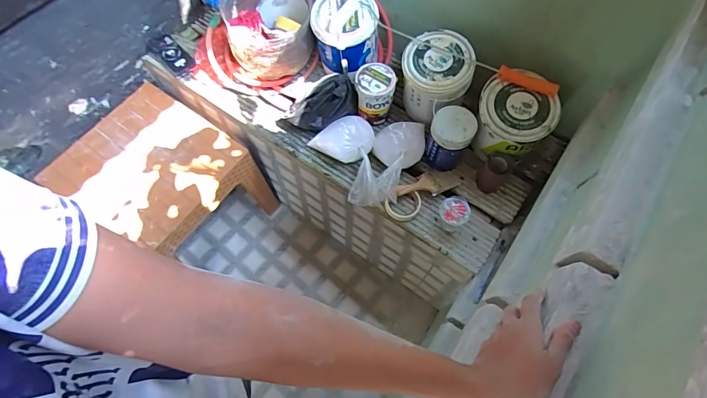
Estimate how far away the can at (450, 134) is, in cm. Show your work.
Edge pixels: (463, 107), (433, 168)
Real size ≈ 18.3 cm
Size in pixels = √((463 − 433)² + (168 − 107)²) = 68 px
Focal length ≈ 390 px
Distance = focal length × real size ÷ size in pixels = 390 × 18.3 ÷ 68 = 105.0 cm
